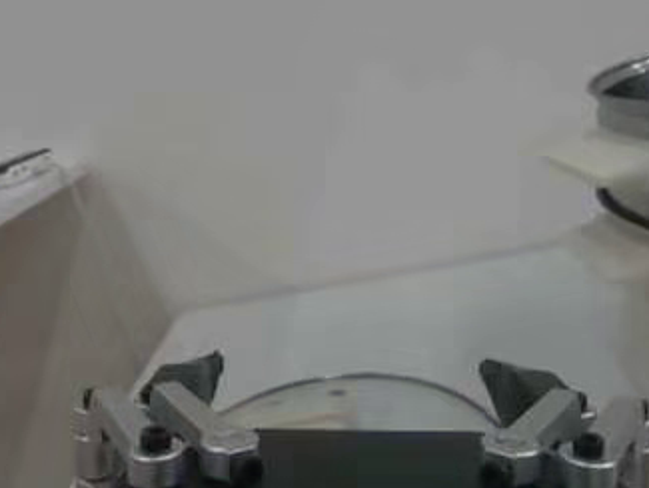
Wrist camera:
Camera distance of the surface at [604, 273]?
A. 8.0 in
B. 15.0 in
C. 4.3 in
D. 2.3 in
B
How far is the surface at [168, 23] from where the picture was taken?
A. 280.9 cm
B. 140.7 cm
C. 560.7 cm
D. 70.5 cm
D
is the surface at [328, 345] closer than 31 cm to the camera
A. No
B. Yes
A
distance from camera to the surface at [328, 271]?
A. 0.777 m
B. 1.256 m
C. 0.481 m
A
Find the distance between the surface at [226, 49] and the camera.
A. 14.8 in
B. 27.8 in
B
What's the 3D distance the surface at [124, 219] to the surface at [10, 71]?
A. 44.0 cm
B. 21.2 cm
B
